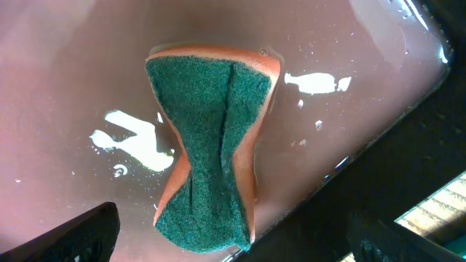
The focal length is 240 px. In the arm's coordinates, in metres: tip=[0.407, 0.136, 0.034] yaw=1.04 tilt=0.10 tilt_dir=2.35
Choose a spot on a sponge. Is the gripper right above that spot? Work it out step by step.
Sponge: pixel (207, 145)
Going straight down, the gripper lands at: (231, 197)
Error right in the image ~ -0.010 m
Error up in the image ~ 0.024 m
Image right, in the arm's axes = (cos(yaw), sin(yaw)) = (cos(1.04), sin(1.04)) = (0.506, 0.862)
Image up, in the arm's axes = (-sin(yaw), cos(yaw)) = (-0.862, 0.506)
Move = error right * image right + error up * image up = -0.010 * (0.506, 0.862) + 0.024 * (-0.862, 0.506) = (-0.026, 0.004) m
Goal = tip + move = (0.407, 0.136) + (-0.026, 0.004) = (0.381, 0.140) m
Length of the move = sqrt((-0.026)**2 + 0.004**2) = 0.026 m
Lined up (within 0.02 m)? 0.026 >= 0.02, so no
